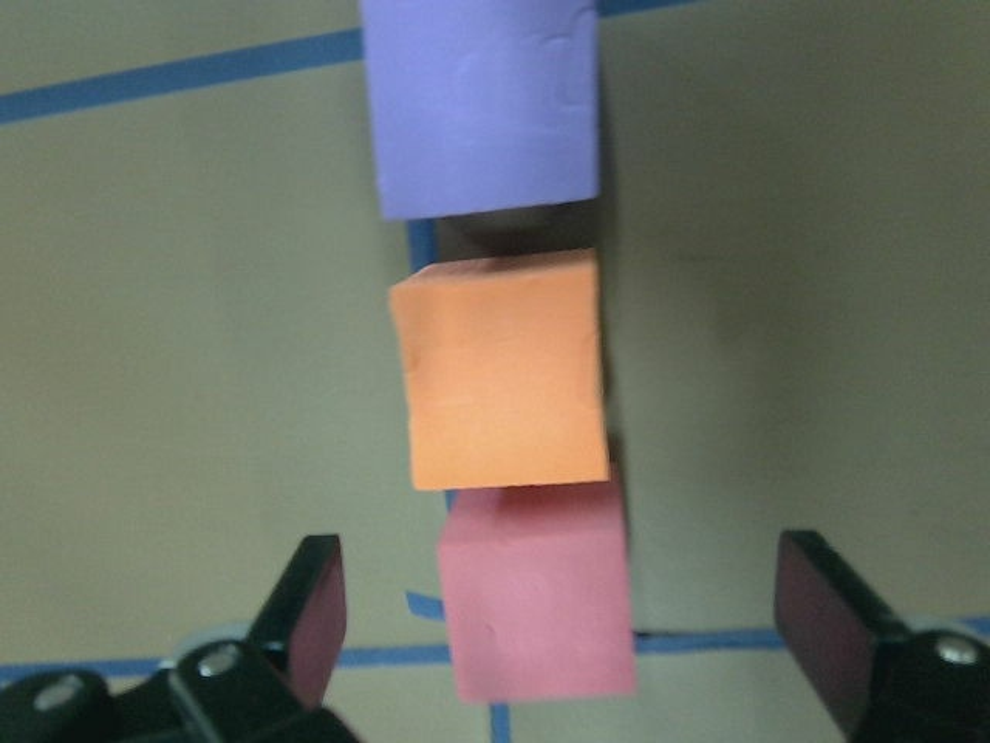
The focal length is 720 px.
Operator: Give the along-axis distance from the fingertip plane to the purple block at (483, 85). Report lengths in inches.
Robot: Approximately 2.0 inches.
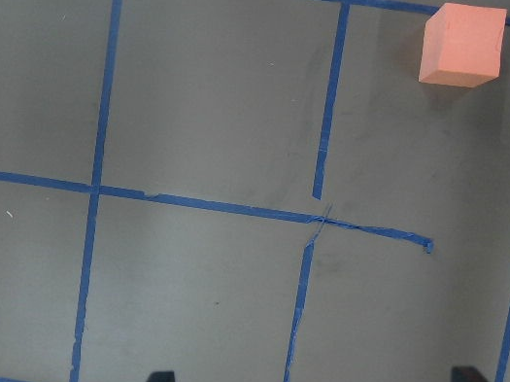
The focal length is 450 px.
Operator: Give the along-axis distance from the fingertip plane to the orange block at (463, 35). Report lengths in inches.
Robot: Approximately 11.2 inches.
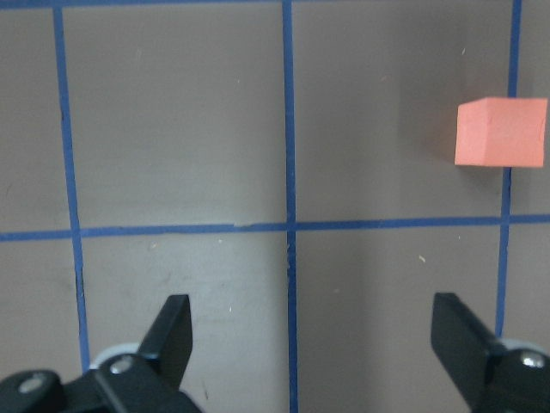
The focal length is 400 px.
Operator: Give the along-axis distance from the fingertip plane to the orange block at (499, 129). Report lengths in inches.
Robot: Approximately 9.6 inches.
